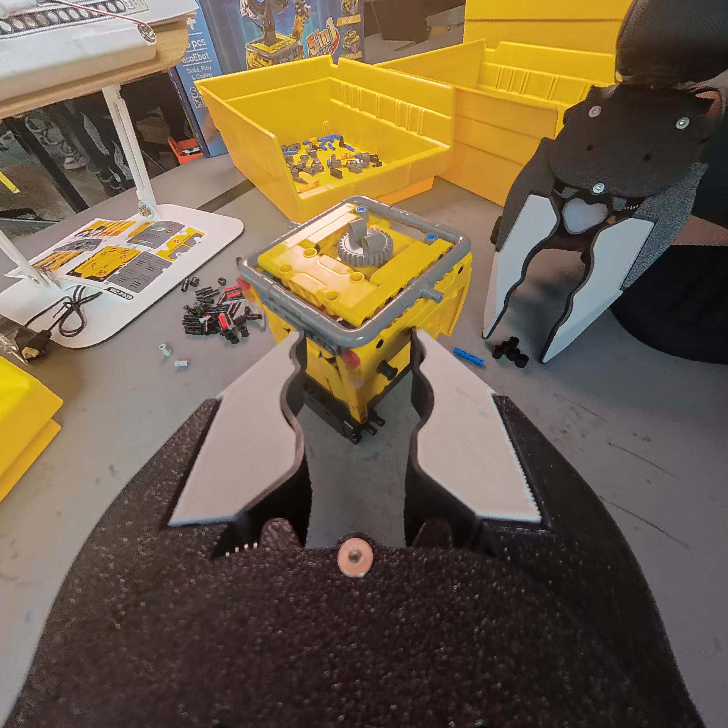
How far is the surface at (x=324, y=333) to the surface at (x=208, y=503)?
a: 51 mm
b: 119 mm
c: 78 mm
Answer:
c
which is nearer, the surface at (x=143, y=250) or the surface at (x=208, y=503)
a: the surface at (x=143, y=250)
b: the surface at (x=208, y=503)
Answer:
b
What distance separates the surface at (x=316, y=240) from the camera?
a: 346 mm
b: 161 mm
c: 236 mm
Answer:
b
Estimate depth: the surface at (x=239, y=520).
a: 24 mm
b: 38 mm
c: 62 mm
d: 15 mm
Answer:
c
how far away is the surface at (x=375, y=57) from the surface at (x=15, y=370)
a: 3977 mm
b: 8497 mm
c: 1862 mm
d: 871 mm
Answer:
d
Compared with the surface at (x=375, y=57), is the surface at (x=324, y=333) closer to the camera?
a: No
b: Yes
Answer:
b
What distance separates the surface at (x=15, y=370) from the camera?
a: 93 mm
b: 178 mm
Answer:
b
